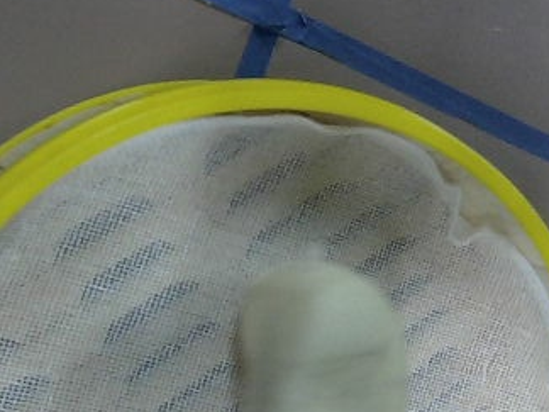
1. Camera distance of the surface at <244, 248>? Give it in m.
0.230 m
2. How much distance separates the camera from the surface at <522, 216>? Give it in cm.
23.6 cm
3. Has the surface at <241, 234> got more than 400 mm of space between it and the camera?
no
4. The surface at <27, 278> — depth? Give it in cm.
20.2 cm
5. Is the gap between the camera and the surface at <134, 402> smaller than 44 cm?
yes
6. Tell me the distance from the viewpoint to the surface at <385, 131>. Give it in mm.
224 mm
